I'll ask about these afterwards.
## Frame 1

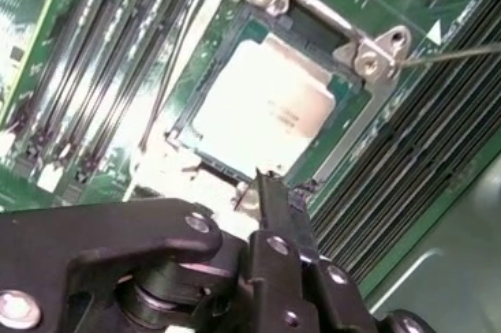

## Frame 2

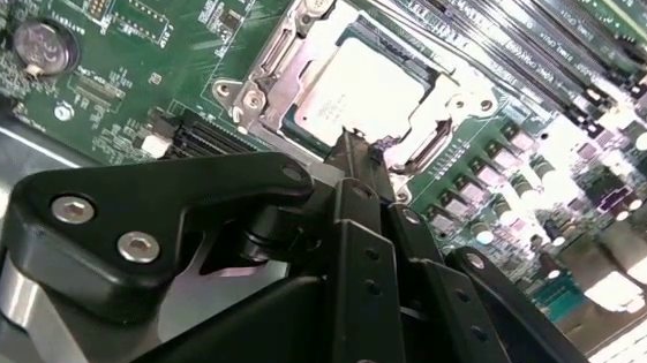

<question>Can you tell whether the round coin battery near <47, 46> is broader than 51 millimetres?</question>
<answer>no</answer>
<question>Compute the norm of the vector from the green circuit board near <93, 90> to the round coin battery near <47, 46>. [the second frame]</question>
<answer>23 millimetres</answer>
